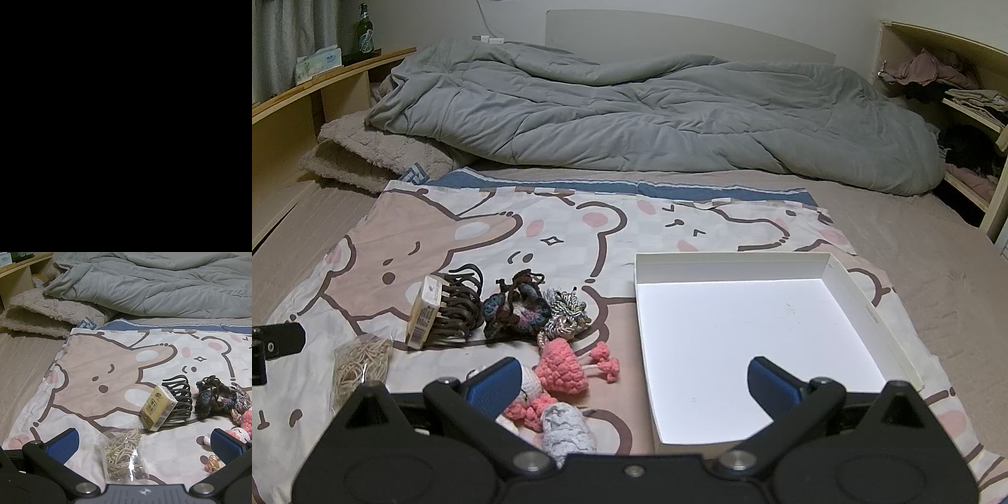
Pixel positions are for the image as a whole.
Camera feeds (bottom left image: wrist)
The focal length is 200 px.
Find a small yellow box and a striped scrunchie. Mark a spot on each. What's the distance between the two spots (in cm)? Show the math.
Small yellow box: pixel (159, 407), depth ≈ 36.5 cm
Striped scrunchie: pixel (241, 399), depth ≈ 38.4 cm
Offset in the image plane ≈ 17.8 cm
Depth offset = 38.4 - 36.5 = 1.9 cm
Distance = sqrt(offset in the image plane^2 + depth offset^2) = sqrt(17.8^2 + 1.9^2) = 17.9 cm
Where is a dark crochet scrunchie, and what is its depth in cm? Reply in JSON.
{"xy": [213, 398], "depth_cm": 38.6}
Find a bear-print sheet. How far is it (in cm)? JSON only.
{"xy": [118, 359], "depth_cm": 57.5}
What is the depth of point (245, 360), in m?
0.546
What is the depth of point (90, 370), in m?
0.540
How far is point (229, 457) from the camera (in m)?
0.108
